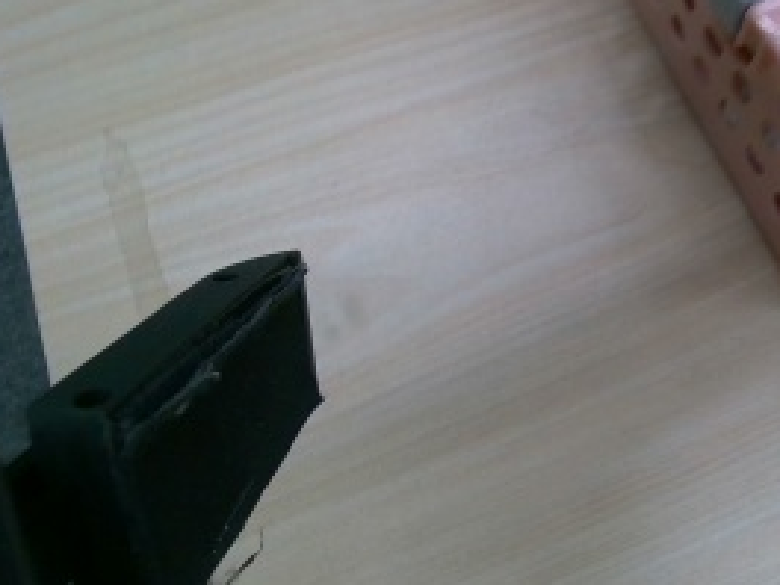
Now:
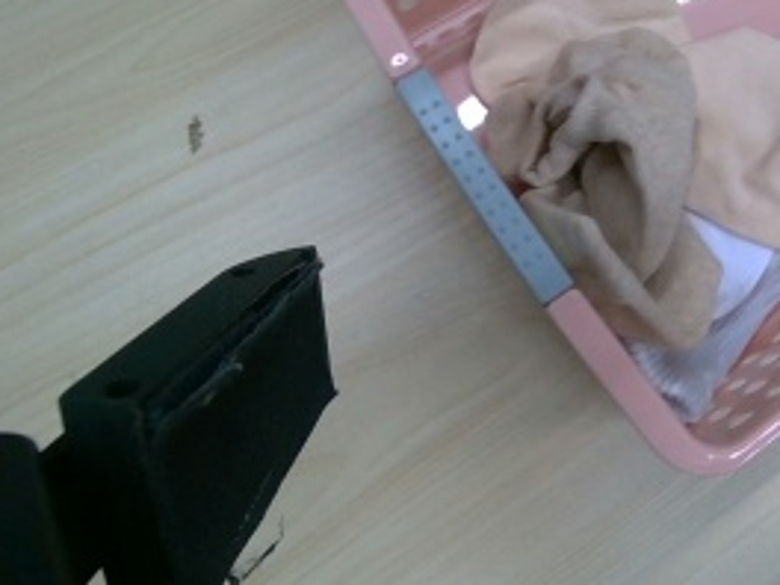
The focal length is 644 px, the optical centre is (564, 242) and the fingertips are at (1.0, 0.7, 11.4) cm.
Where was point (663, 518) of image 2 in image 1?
out of view
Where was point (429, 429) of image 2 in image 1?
[516, 272]
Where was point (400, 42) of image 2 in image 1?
out of view
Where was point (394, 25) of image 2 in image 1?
out of view
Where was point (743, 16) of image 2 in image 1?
out of view
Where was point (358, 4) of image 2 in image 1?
out of view
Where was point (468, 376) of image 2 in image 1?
[578, 216]
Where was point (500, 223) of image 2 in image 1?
out of view
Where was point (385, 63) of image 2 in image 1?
out of view
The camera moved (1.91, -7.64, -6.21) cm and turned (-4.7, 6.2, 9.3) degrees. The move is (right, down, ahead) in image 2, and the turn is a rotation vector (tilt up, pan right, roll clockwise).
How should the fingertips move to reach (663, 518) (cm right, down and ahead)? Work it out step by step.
In image 1: out of view, so can't triangulate
Estimated depth ≈ 25.3 cm
Right of the camera = (x - centre x) × depth / focal length = (663 - 564) × 25.3 / 644 = 3.9 cm
Down from the camera = (y - centre y) × depth / focal length = (518 - 242) × 25.3 / 644 = 10.8 cm
Offset = (right, down, depth) - fingertips = (3.9, 10.8, 25.3) - (1.0, 0.7, 11.4) = (2.9, 10.1, 13.9) cm
If I closed now, would that point be between the fingertips? no
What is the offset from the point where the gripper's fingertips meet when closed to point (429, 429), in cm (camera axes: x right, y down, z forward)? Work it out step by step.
In image 1: (516, 272)
Lens distortion: small
Corrected for the turn = (516, 272) rotated by (4.7, -6.2, -9.3) degrees = (447, 233)
Shift in y = 233 - 429 = -196 px
Pixels from centre = 233 - 242 = -9 px
Depth = (focal length × move down - pixels from centre × move ahead) / shift = (644 × (-7.64) - (-9) × (-6.21)) / (-196) = (-4920.16 - 55.89) / (-196) = -4976.05 / (-196) = 25.4 cm
Right of the camera = (x - centre x) × depth / focal length = (429 - 564) × 25.4 / 644 = -5.3 cm
Down from the camera = (y - centre y) × depth / focal length = (429 - 242) × 25.4 / 644 = 7.4 cm
Offset = (right, down, depth) - fingertips = (-5.3, 7.4, 25.4) - (1.0, 0.7, 11.4) = (-6.3, 6.7, 14.0) cm
If I closed now, would that point be between the fingertips? no
